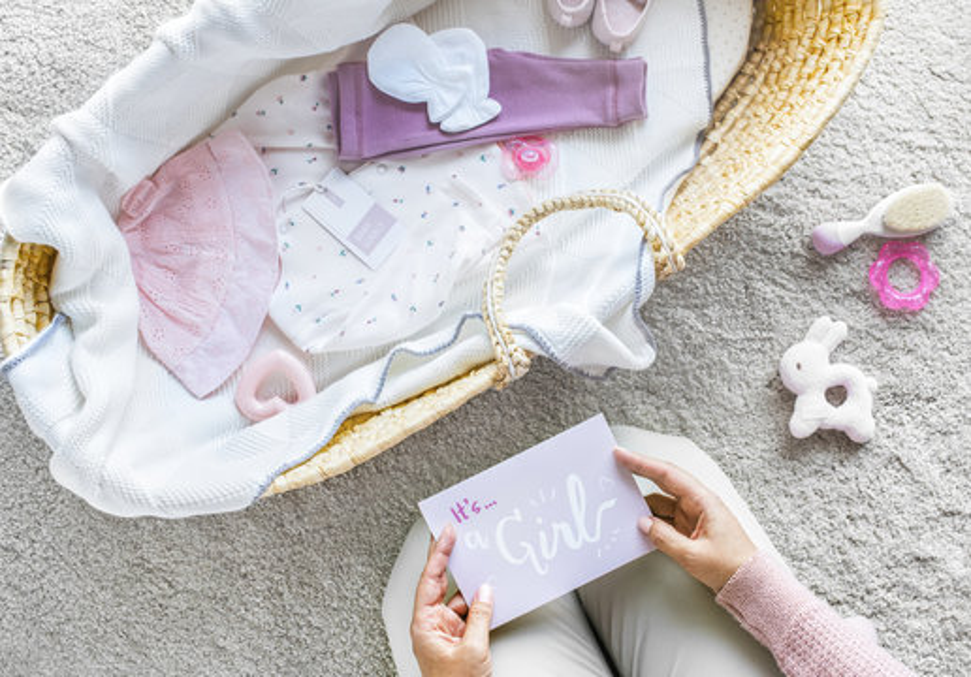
[request] Planning a pinch grasp: is the clothing tag narrower than the 2.1cm finger gap? Reply YES or NO.
[reply] NO.
[request] The clothing tag or the greeting card: which one's larger?
[reply] The greeting card.
[request] Now find how far the greeting card near column 542, row 521 is from the clothing tag near column 354, row 219. Measure in cm. Round it.
[reply] About 34cm.
[request] What is the longest dimension of the baby hair brush (cm)? Round it.
[reply] About 14cm.
[request] Quick one: is the baby hair brush under 2.2cm wide? Reply YES or NO.
[reply] NO.
[request] How far away does the baby hair brush sit from the point where this was shot (cm)? Round it.
[reply] About 124cm.
